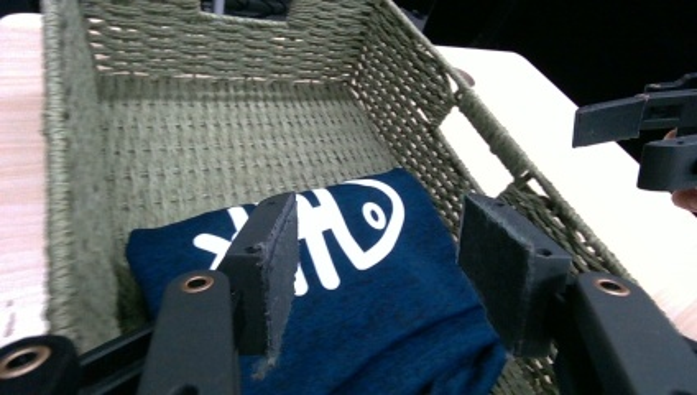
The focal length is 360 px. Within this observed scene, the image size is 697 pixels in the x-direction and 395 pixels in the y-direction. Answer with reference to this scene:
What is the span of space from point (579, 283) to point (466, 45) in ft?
6.093

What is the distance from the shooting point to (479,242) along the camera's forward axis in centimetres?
9.3

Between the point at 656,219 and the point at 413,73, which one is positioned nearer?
the point at 413,73

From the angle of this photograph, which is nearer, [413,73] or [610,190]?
[413,73]

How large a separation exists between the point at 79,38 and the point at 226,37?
12.2cm

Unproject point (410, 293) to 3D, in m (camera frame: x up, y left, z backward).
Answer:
(-0.060, -0.039, -0.224)

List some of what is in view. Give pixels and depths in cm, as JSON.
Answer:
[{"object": "folded navy cloth", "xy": [346, 272], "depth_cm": 22.3}]

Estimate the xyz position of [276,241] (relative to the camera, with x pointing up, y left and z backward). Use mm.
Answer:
(-10, 16, -82)

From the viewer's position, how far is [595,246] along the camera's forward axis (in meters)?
0.211

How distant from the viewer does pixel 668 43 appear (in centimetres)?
100.6

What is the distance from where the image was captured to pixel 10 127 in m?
0.263

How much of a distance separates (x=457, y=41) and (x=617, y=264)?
5.586 ft

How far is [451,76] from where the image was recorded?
285mm

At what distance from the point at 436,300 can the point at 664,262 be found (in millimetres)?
402

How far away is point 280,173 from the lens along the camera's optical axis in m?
0.313

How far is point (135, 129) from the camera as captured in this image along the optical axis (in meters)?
0.290

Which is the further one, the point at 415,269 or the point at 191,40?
the point at 191,40

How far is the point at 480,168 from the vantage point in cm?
43.0
